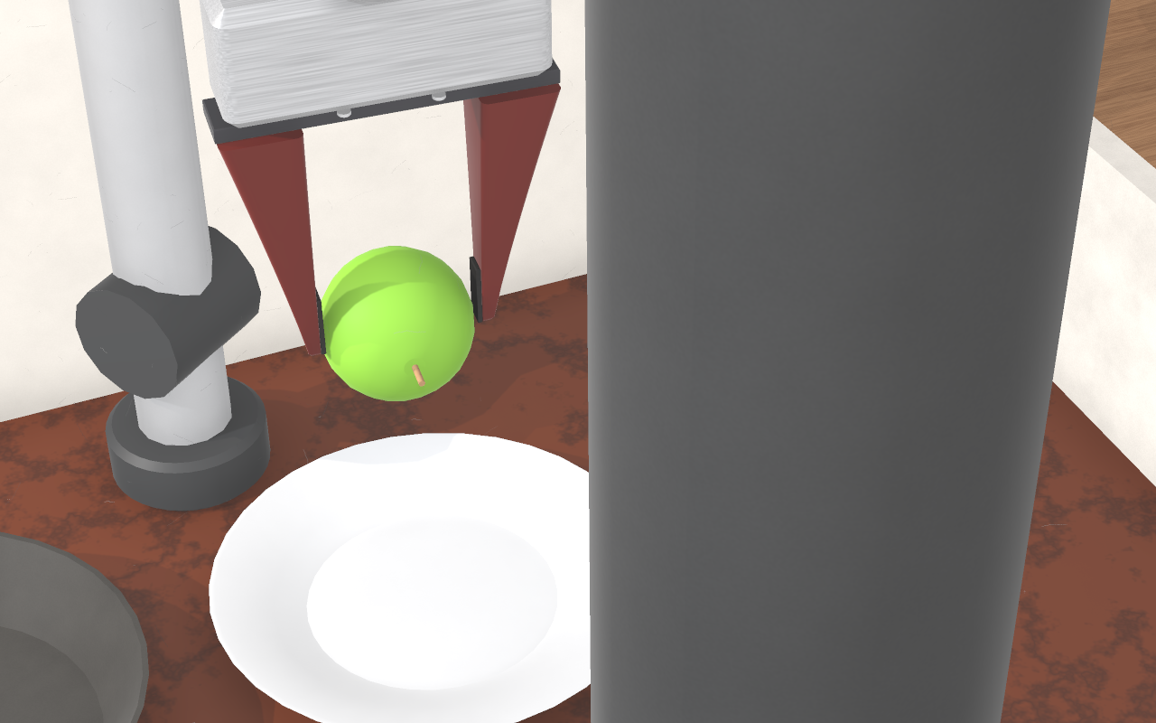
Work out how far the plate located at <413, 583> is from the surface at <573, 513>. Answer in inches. 3.8 inches
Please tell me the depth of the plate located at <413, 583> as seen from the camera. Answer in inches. 45.6 inches
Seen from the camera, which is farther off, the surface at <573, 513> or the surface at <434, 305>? the surface at <573, 513>
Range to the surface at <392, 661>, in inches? 43.8 inches
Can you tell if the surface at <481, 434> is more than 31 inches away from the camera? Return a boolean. true
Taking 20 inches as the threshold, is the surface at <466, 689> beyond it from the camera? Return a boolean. true
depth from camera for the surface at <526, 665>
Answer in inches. 43.5 inches
